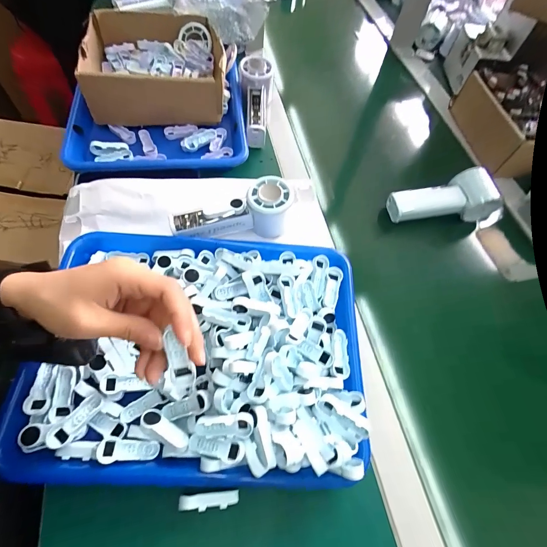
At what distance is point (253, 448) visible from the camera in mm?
264

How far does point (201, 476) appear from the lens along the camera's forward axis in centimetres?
25.9

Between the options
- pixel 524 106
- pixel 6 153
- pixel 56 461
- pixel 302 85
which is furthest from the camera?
pixel 302 85

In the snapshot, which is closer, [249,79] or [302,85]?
[249,79]

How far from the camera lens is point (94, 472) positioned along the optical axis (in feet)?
0.841

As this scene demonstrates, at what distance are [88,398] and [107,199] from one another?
0.246 metres

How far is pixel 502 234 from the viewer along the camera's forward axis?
0.514 meters

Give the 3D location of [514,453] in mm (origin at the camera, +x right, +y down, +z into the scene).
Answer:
(521, 389, 663)

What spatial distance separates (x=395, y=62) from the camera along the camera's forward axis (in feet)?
2.467

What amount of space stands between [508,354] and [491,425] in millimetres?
168

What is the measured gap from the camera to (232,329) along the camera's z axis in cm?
31.0

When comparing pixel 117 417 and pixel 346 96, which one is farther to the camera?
pixel 346 96

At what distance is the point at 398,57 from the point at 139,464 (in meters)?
0.901

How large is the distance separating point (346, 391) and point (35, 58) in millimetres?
1324

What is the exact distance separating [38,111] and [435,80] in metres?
1.337

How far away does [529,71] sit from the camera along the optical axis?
0.534 metres

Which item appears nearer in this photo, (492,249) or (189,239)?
(189,239)

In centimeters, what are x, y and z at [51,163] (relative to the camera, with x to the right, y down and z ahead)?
(-52.6, -26.0, 72.6)

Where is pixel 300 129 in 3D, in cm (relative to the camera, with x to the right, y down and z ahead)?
(12.8, -69.3, 147.3)

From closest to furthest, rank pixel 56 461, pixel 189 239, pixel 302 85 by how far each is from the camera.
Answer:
pixel 56 461
pixel 189 239
pixel 302 85

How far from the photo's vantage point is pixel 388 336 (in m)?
0.812

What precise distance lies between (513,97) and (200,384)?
65.0 cm

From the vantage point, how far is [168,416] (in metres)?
0.288
